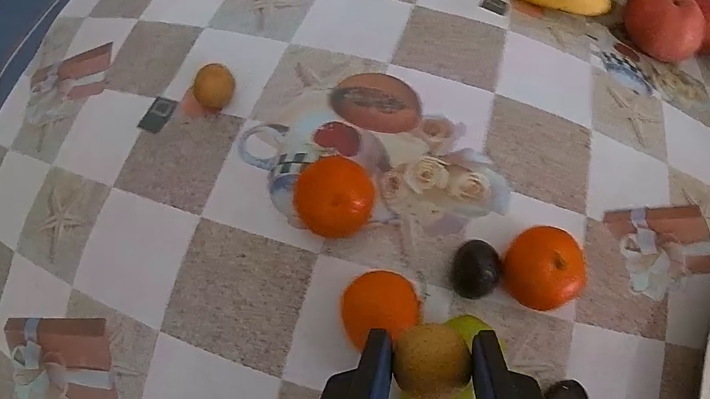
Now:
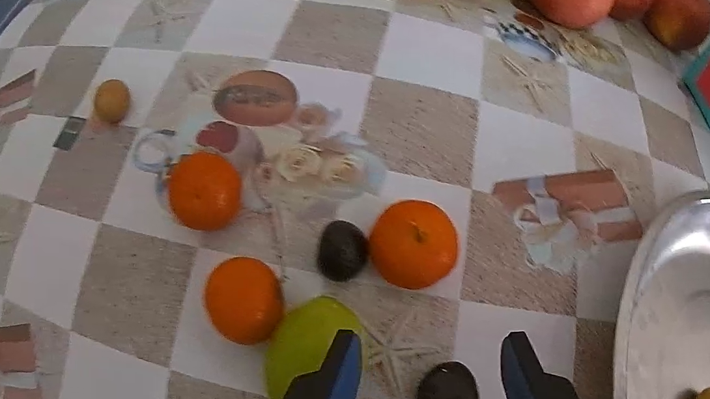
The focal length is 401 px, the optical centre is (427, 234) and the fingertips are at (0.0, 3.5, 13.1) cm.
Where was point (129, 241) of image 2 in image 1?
[236, 239]
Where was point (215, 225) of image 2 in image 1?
[343, 233]
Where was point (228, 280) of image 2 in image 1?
[370, 292]
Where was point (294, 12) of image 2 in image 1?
[410, 17]
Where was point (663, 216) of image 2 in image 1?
out of view
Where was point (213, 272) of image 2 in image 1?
[353, 283]
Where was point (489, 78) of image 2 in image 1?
[598, 108]
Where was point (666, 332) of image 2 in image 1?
out of view
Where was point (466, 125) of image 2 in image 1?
[580, 153]
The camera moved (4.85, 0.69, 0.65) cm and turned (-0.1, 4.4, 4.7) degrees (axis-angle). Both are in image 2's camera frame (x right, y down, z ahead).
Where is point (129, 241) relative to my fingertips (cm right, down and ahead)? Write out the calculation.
Match in image 1: (236, 239)
Lens distortion: too large to triangulate
Estimated depth ≈ 16.6 cm
Right of the camera ≈ -15.4 cm
Down from the camera ≈ 0.3 cm
Offset = (right, down, depth) - fingertips = (-15.4, 0.3, 16.6) - (0.0, 3.5, 13.1) = (-15.4, -3.2, 3.5) cm
Would the fingertips close on that exact spot? no
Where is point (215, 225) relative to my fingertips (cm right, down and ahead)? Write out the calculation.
Match in image 1: (343, 233)
Lens distortion: too large to triangulate
Estimated depth ≈ 16.7 cm
Right of the camera ≈ -9.8 cm
Down from the camera ≈ -0.4 cm
Offset = (right, down, depth) - fingertips = (-9.8, -0.4, 16.7) - (0.0, 3.5, 13.1) = (-9.8, -3.9, 3.6) cm
Would the fingertips close on that exact spot? no
